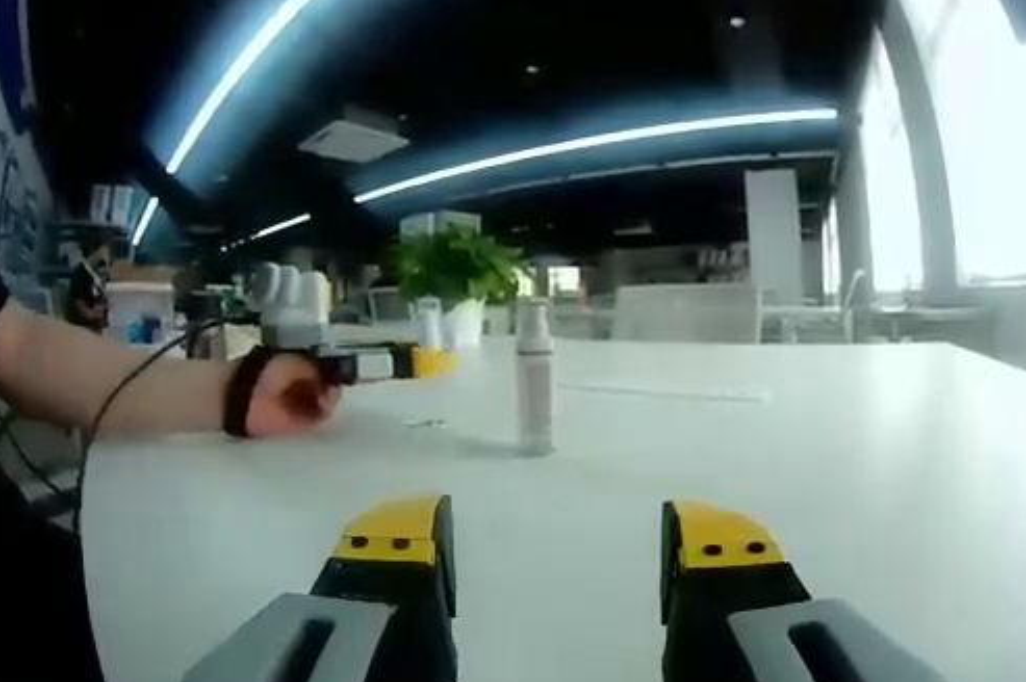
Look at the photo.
The width across the plant works out to 18.1cm.
A straight line from the bottle at (531, 325) to the plant at (456, 267) would be 73.6cm long.
In camera coordinates, the bottle at (531, 325) has a depth of 33.6cm.
